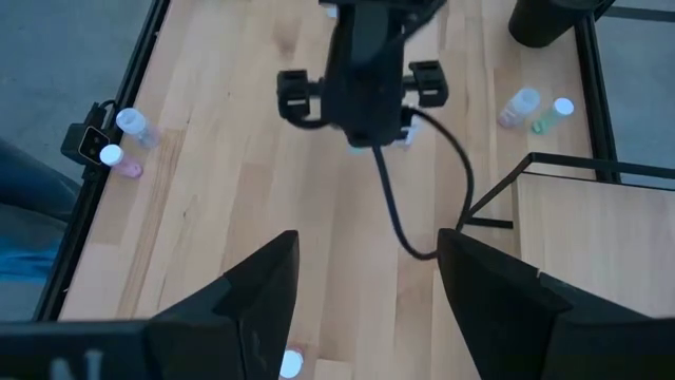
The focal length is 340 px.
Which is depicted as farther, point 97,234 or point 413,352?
point 97,234

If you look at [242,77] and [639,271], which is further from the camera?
[242,77]

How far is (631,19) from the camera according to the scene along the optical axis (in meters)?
1.724

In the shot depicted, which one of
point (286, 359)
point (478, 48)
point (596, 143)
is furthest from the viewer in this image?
point (478, 48)

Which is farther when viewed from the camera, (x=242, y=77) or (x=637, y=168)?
(x=242, y=77)

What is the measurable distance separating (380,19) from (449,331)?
0.378 m

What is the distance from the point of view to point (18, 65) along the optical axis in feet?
4.956

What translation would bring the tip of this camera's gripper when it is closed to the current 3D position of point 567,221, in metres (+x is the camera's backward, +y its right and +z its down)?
(-0.221, 0.215, 0.014)

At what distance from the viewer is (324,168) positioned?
19.72 inches

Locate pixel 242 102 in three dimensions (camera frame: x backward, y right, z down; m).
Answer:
(-0.534, -0.147, -0.132)

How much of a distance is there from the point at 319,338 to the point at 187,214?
244 mm

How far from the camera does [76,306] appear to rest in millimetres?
431

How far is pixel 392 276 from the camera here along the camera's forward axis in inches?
17.82

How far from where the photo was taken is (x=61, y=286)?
0.438 meters

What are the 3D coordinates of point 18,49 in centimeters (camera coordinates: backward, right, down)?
(-154.1, -144.6, -62.8)

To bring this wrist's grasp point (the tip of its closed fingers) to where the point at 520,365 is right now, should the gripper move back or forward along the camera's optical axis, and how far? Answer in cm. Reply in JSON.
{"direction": "back", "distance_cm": 4.3}

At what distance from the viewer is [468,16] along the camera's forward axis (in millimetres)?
602

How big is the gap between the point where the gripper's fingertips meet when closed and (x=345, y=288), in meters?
0.355

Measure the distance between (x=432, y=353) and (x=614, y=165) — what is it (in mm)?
287

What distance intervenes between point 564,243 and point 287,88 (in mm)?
312

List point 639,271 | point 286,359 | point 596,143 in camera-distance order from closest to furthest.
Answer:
point 639,271, point 286,359, point 596,143

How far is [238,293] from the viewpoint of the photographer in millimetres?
65

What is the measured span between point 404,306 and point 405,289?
0.069 feet

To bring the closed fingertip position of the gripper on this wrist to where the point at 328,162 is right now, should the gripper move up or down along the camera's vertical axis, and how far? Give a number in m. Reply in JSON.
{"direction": "up", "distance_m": 0.056}

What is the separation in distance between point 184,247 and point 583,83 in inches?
26.50

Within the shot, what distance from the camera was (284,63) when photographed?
559mm

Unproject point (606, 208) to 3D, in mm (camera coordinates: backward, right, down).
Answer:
(-336, 269, 21)
